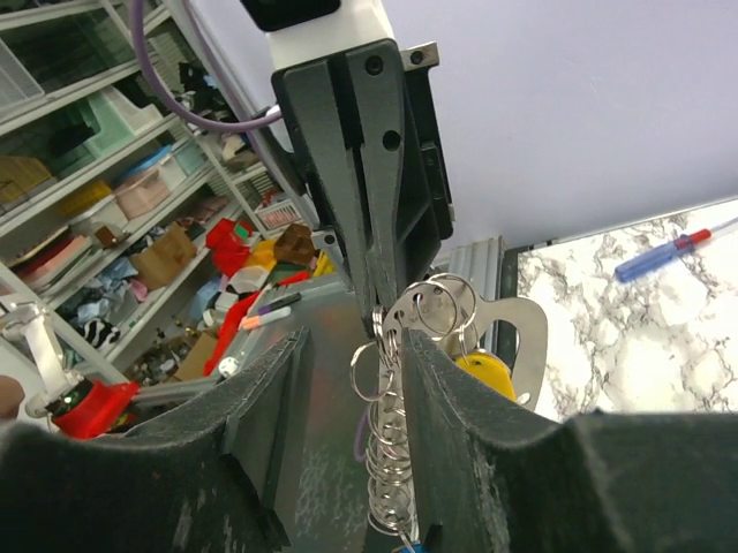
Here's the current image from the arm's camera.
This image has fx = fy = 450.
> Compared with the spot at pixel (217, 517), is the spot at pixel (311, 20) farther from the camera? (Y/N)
Y
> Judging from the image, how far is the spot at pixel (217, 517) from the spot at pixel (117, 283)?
The direct distance between the spot at pixel (217, 517) and the spot at pixel (117, 283) works out to 242.3 cm.
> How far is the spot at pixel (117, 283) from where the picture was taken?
The range from the camera to the spot at pixel (117, 283) is 216.2 cm.
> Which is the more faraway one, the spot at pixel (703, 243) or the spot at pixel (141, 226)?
For the spot at pixel (703, 243) versus the spot at pixel (141, 226), the deeper object is the spot at pixel (141, 226).
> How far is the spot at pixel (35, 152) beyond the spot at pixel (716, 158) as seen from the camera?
The depth of the spot at pixel (35, 152) exceeds that of the spot at pixel (716, 158) by 135.4 cm.
